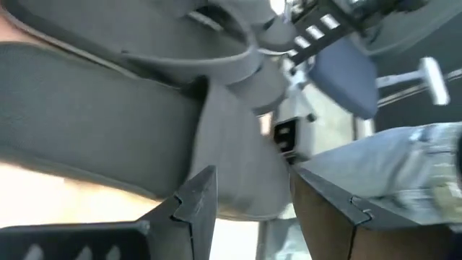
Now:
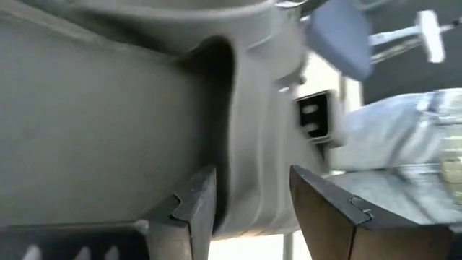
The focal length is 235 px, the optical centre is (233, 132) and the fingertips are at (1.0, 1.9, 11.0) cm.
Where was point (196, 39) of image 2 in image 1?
[192, 77]
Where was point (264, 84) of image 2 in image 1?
[240, 109]
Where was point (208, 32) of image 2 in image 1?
[199, 73]
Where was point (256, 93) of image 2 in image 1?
[232, 114]
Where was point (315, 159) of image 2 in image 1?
[286, 171]
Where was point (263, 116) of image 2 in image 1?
[237, 130]
